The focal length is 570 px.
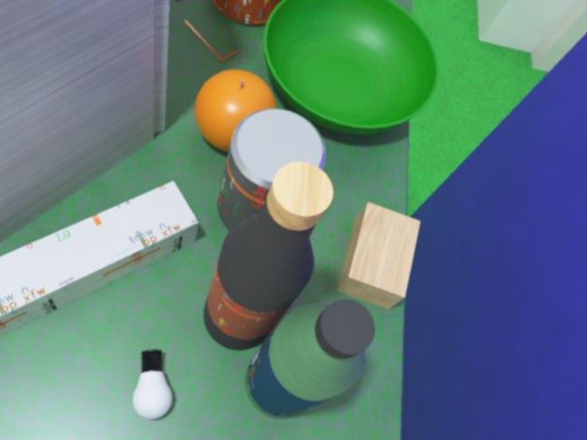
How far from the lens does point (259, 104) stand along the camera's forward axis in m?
0.50

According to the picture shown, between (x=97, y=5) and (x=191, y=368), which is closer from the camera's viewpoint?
(x=97, y=5)

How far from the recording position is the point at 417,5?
172.1cm

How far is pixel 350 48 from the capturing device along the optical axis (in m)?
0.63

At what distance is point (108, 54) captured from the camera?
1.267 ft

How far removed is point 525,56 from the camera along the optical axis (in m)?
1.73

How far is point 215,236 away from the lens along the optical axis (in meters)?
0.51

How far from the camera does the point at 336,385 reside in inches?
13.23

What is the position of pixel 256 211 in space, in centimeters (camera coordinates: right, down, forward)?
(-3.0, -0.7, 45.2)

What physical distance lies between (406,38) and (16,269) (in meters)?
0.45

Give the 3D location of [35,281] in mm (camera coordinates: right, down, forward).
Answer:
(-192, 46, 412)

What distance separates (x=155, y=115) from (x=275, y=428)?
290 mm

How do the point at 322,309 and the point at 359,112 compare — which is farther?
the point at 359,112

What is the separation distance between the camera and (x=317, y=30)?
24.48 inches

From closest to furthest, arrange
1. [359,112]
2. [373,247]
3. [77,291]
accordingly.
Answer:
[77,291] → [373,247] → [359,112]

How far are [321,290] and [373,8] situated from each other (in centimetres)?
31.8

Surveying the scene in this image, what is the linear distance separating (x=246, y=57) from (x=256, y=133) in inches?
7.96
